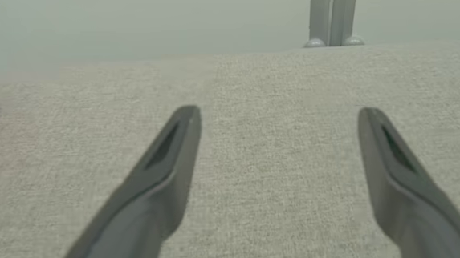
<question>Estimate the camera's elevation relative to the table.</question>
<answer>15.8 cm</answer>
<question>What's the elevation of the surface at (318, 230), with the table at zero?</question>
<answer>0.0 cm</answer>
